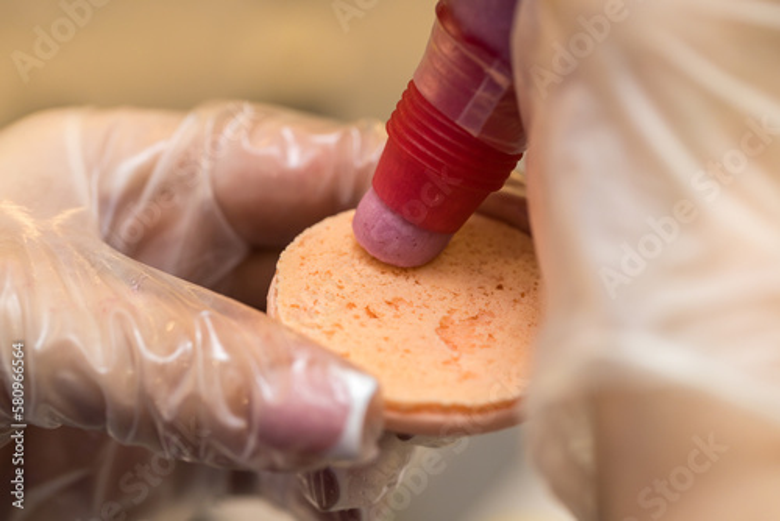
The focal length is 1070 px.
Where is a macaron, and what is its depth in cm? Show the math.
Position in the image: (421, 320)
Endpoints: (278, 270), (531, 357)
Size in the image = √((531 - 278)² + (357 - 270)²) = 268 px
True size ≈ 4.2 cm
Distance from the camera = focal length · true size / size in the image = 1070 · 4.2 / 268 = 16.8 cm
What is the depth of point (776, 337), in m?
0.137
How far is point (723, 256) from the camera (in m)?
0.139
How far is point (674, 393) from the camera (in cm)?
13.9
